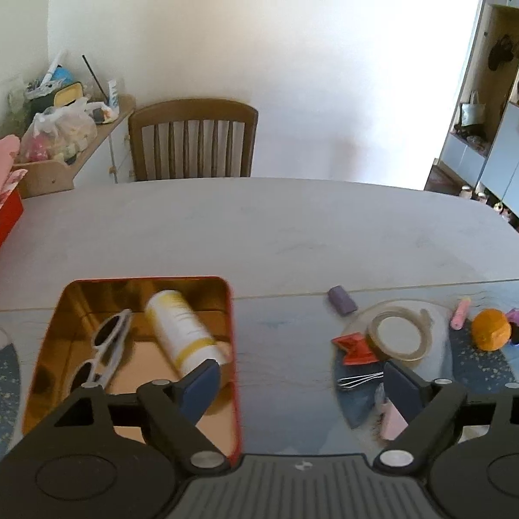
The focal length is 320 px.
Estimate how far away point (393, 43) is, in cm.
92.2
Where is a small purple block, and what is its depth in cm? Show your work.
Position in the image: (338, 296)
Endpoints: (331, 288), (350, 313)
Span in the image = sqrt((350 - 331)^2 + (313 - 288)^2) = 31 px
Physical span: about 3.8 cm
Depth = focal length * physical span / span in the image = 320 * 3.8 / 31 = 39.2 cm
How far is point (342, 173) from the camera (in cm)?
131.9
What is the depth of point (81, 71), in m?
0.699
